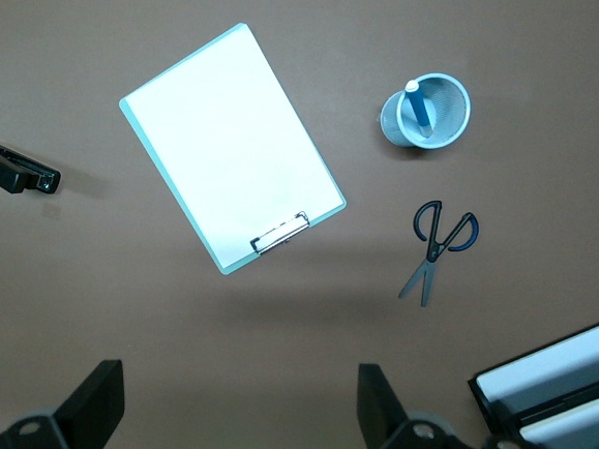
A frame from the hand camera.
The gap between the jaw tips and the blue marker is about 42.6 centimeters.
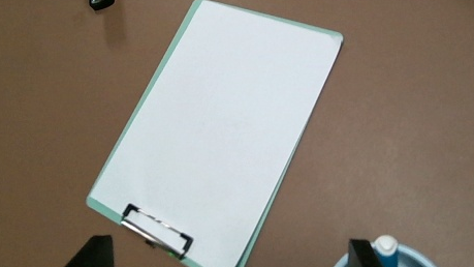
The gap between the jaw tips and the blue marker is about 14.9 centimeters.
